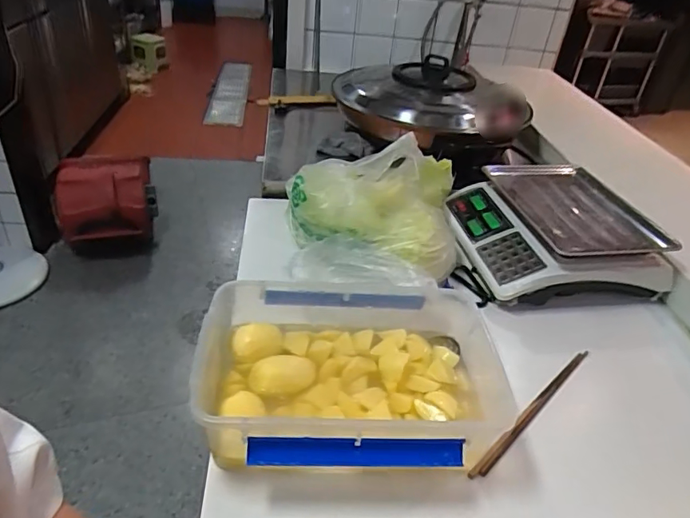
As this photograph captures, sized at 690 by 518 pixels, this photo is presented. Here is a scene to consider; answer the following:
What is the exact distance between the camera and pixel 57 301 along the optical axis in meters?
1.98

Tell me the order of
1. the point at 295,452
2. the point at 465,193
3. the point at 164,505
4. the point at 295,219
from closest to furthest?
the point at 295,452
the point at 295,219
the point at 465,193
the point at 164,505

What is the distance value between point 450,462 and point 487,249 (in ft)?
1.61

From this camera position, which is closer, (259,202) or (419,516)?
(419,516)

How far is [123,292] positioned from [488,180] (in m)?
1.51

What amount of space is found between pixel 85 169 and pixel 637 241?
6.377 feet

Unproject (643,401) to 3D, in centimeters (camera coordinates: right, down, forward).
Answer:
(42.9, 20.5, 73.7)

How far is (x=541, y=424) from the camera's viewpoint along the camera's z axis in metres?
0.69

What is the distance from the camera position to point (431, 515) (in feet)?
1.88

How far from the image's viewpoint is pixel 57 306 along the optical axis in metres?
1.97

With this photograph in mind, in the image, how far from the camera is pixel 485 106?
130.5cm

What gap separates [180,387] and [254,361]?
1154 millimetres

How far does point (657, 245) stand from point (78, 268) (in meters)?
2.06

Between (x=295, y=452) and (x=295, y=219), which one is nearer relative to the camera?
(x=295, y=452)

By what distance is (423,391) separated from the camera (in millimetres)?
675

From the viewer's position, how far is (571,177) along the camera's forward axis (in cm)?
109.2

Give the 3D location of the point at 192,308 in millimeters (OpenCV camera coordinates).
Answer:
(-565, 181, 1889)

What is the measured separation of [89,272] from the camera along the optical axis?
6.864 ft

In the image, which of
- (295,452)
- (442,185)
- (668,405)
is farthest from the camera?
(442,185)

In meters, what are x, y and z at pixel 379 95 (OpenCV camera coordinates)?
(0.088, -0.413, 1.293)

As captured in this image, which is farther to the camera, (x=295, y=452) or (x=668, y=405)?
(x=668, y=405)

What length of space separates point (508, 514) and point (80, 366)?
164.7 cm

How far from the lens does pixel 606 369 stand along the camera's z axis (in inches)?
30.84
